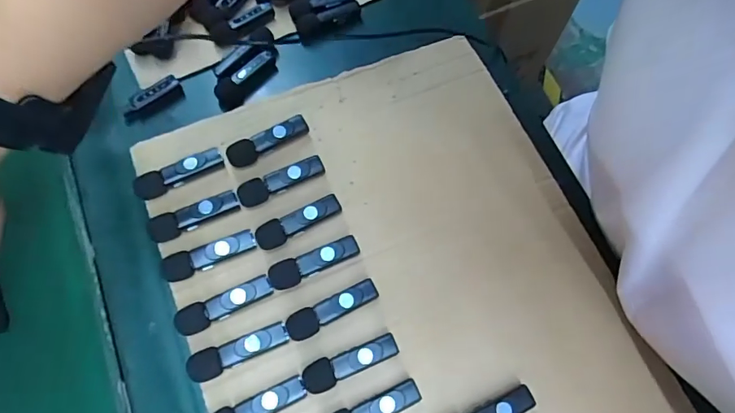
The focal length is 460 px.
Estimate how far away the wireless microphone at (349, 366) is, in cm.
30.7
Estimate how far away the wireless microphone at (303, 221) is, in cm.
33.7
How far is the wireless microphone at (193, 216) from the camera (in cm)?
33.2
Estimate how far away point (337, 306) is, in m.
0.31
